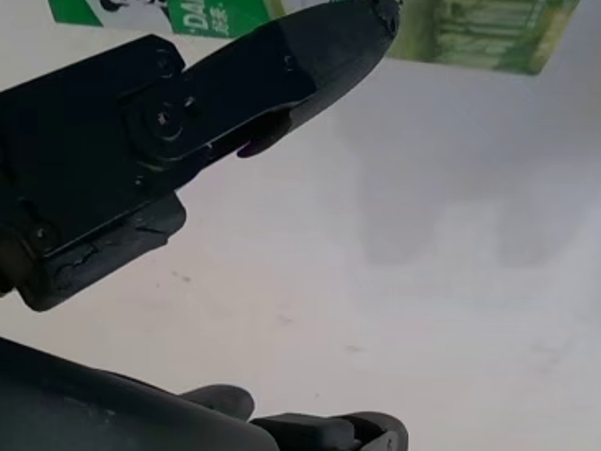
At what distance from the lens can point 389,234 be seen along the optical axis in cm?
30.2

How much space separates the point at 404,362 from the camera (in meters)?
0.400

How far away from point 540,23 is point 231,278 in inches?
8.48

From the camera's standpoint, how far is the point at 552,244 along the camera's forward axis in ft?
0.974

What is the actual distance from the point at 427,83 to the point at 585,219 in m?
0.100

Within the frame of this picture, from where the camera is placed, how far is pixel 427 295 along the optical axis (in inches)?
13.31

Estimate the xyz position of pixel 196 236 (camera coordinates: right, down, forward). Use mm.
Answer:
(-52, 5, 318)

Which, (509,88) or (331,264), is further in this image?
(331,264)

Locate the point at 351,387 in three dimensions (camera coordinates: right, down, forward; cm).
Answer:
(3.4, 11.0, 43.7)

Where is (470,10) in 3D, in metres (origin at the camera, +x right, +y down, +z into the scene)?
(0.042, -0.053, 0.170)

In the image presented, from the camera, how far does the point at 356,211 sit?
0.956 ft

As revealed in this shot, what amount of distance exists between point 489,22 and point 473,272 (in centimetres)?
16.8

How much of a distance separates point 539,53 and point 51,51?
0.166 metres

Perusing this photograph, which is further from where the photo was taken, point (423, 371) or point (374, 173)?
point (423, 371)

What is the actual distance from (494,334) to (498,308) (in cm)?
2.8

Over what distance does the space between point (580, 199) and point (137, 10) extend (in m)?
0.190

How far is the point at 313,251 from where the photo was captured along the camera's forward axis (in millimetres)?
320

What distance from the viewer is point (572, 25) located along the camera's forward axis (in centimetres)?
21.1

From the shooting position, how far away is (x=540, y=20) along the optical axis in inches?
6.72

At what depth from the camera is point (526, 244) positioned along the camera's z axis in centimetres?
29.9
